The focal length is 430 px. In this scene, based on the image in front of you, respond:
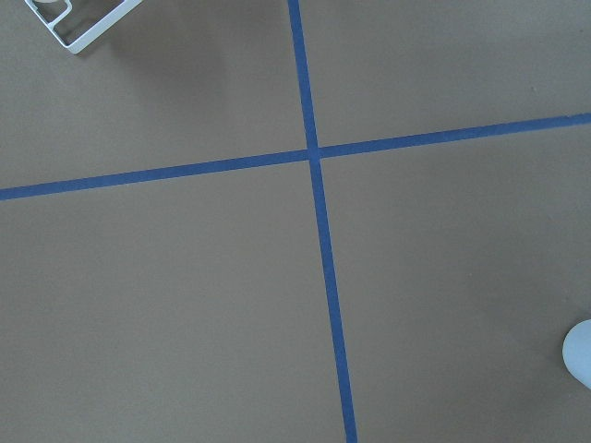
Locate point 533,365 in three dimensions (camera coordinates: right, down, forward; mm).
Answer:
(212, 127, 384)

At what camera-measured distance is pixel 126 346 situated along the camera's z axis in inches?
15.25

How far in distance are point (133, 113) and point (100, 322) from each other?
0.193 m

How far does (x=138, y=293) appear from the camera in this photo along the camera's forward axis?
388 millimetres

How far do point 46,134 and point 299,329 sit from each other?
11.48 inches

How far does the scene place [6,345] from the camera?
15.29 inches

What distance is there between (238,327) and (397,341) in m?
0.143

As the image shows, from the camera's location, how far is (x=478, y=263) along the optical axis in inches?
15.22

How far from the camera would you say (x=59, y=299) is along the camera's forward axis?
1.276ft

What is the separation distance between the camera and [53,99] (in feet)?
1.290

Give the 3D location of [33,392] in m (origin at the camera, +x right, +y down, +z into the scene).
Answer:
(-0.238, 0.153, 0.387)

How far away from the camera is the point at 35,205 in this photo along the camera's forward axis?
391 mm

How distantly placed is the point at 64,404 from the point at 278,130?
315mm

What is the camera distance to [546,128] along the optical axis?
38.9 centimetres

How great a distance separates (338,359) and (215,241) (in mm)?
153

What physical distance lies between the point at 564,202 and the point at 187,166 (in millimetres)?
343

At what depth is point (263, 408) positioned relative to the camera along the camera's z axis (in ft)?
1.263

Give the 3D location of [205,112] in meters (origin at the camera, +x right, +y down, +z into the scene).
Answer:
(-0.083, -0.102, 0.392)
